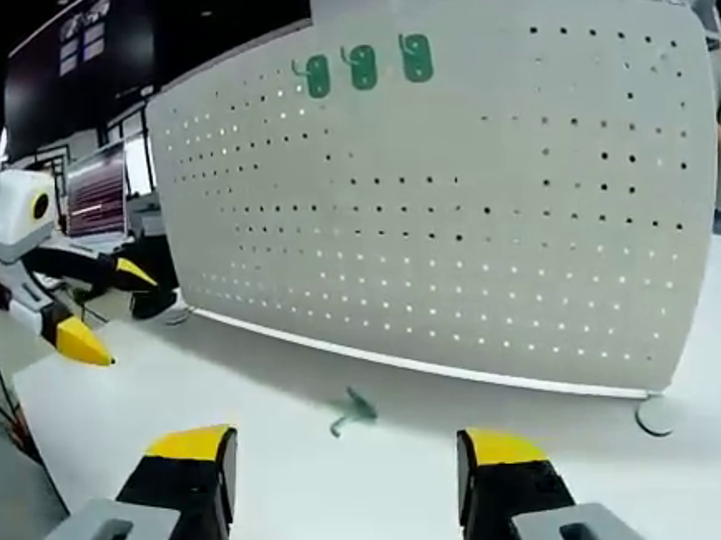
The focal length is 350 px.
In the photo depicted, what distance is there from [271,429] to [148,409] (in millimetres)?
158

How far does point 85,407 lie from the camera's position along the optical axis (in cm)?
31.5

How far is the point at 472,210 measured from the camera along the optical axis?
0.961ft

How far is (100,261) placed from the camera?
266 mm

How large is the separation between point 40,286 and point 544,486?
0.324m

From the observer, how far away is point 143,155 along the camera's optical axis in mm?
4750

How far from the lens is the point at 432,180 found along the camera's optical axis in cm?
30.0

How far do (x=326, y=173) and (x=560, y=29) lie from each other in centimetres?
26.4

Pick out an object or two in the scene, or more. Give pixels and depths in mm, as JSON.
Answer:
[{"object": "pegboard", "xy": [454, 175], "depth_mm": 289}]

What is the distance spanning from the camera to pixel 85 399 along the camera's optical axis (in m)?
0.330

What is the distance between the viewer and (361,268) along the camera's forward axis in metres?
0.369

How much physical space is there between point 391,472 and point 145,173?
5.873 m

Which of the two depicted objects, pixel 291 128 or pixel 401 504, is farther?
pixel 291 128

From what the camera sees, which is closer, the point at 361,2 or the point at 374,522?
the point at 374,522

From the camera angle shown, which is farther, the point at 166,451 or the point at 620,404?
the point at 620,404

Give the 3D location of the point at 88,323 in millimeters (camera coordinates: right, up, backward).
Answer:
(-543, -109, -546)

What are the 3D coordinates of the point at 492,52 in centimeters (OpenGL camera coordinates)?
(11.0, 17.6, -23.2)

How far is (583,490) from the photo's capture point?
19.2cm
